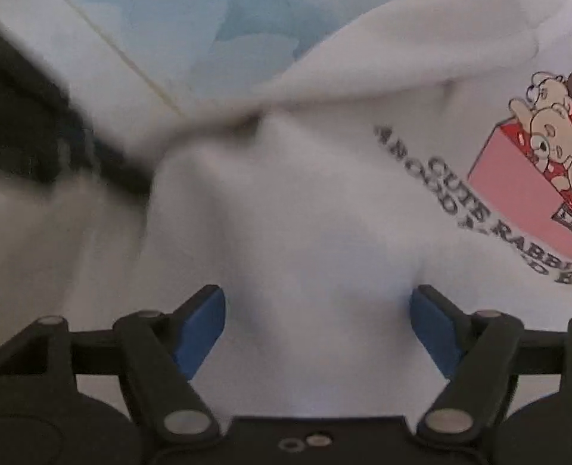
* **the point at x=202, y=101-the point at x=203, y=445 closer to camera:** The point at x=203, y=445
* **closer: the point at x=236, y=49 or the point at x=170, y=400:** The point at x=170, y=400
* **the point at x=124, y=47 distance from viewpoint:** 326 millimeters
